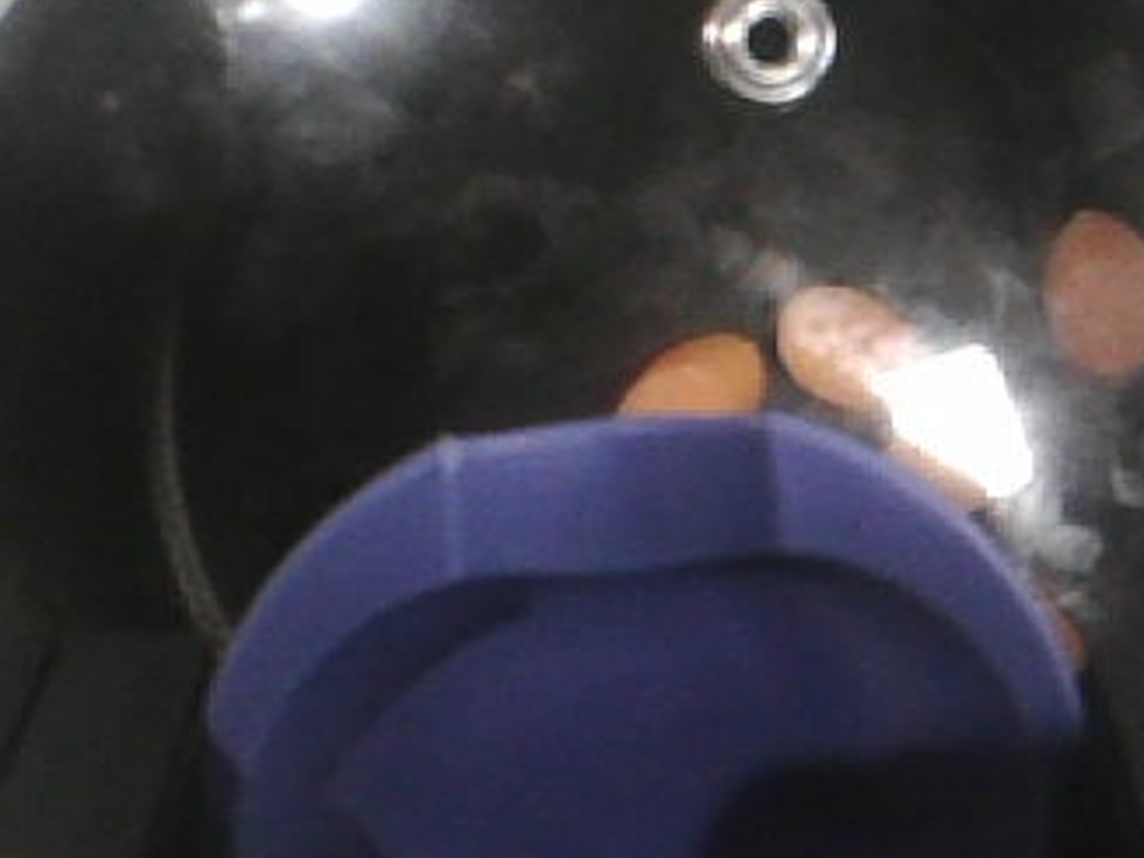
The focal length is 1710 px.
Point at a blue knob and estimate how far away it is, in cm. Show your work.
Location: (648, 737)
Edges: (228, 828), (1063, 773)
Span in pixels = √((1063 - 228)² + (828 - 773)²) = 837 px
Physical span ≈ 4.8 cm
Depth = focal length × physical span / span in pixels = 1710 × 4.8 / 837 = 9.8 cm
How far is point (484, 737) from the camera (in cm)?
9.9
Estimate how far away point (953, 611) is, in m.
0.097
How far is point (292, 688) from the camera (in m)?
0.096
